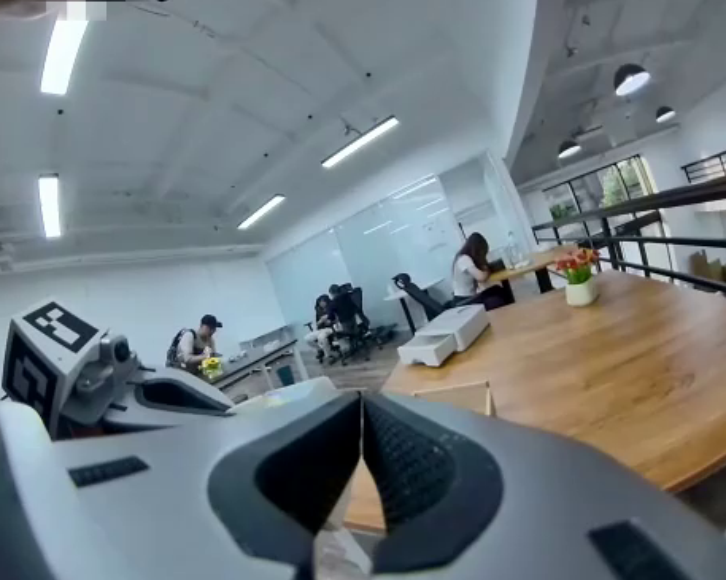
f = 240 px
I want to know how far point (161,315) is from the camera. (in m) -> approx. 3.564 meters
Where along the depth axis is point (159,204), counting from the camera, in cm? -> approx. 354.8 centimeters
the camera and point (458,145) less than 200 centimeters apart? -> no
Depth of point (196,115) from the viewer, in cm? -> approx. 223.0 centimeters
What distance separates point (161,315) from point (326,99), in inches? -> approx. 179.3 inches
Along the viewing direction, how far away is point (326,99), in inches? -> approx. 111.0 inches
